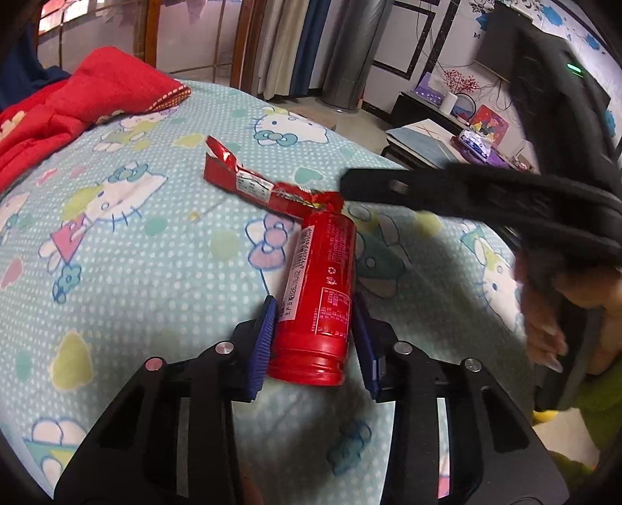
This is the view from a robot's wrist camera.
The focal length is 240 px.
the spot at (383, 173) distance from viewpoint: 10.7 cm.
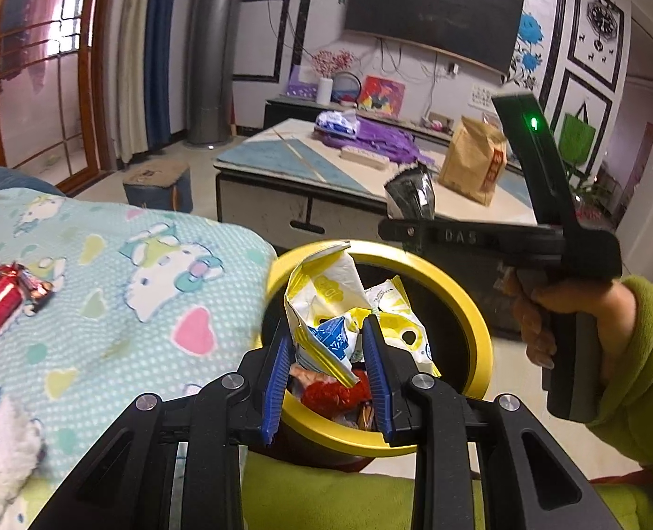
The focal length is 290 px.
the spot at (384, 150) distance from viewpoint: 96.6 cm.
